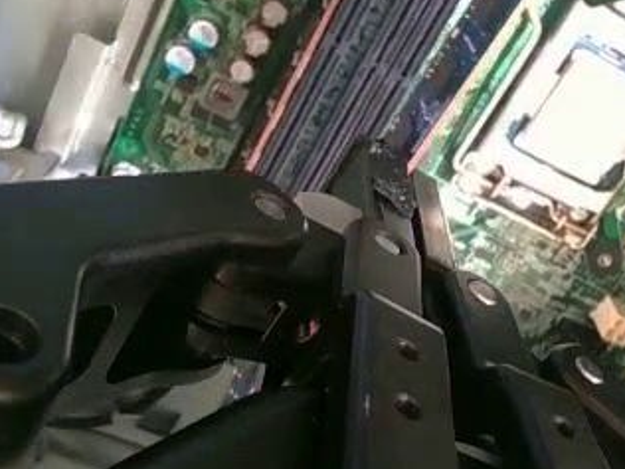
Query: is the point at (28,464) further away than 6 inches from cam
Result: No
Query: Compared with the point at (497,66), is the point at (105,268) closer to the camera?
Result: Yes
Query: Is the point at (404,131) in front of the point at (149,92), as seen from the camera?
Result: Yes
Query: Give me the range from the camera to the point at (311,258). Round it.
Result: I'd say 5 inches.
